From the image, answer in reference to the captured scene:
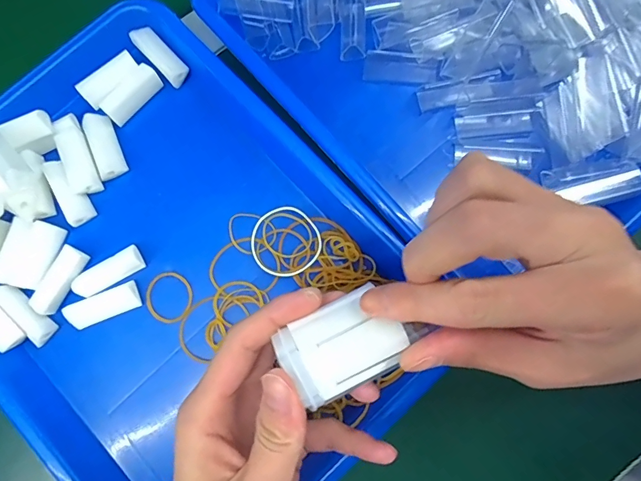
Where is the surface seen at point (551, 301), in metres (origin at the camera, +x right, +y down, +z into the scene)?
(0.080, 0.021, 0.151)

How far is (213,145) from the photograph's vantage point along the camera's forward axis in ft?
0.955

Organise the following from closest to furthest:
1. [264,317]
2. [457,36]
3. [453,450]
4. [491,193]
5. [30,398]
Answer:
1. [491,193]
2. [264,317]
3. [30,398]
4. [457,36]
5. [453,450]

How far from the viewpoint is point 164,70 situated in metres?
0.288

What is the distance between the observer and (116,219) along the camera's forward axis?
0.914 ft

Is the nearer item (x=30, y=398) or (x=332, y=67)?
(x=30, y=398)

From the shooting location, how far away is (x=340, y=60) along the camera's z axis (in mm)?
306

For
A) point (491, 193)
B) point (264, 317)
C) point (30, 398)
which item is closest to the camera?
point (491, 193)

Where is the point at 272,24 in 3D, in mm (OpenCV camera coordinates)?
(-35, -156, 295)

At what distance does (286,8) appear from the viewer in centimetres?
29.7

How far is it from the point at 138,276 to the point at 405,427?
0.243 meters

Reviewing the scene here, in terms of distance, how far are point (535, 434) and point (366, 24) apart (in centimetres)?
32.4

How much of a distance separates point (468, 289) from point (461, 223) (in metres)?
0.029

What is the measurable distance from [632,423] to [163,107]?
1.280 feet

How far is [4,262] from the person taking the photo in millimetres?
257

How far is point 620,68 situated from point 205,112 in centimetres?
28.1

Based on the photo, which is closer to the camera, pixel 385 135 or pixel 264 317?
pixel 264 317

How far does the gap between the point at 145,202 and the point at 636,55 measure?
0.340m

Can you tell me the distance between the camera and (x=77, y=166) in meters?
0.271

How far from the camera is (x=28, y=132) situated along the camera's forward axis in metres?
0.256

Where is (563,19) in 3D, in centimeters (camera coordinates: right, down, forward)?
(14.3, -13.1, 25.7)

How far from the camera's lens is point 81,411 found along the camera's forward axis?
0.257 m

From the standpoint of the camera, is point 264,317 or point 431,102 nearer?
point 264,317
